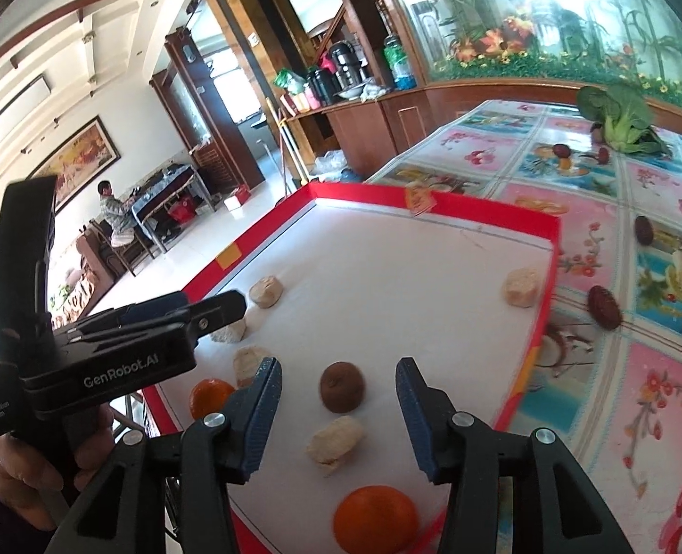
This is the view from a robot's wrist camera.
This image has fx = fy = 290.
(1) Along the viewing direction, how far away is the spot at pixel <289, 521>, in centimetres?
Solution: about 10.2 centimetres
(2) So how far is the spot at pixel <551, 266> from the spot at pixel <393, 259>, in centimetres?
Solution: about 11.7 centimetres
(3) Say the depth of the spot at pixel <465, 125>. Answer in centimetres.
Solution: about 41.4 centimetres
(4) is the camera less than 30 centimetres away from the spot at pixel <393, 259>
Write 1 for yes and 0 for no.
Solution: 1
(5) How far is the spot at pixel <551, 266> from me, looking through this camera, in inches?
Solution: about 5.8 inches
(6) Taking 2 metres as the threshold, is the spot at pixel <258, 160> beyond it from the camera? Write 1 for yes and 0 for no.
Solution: 1
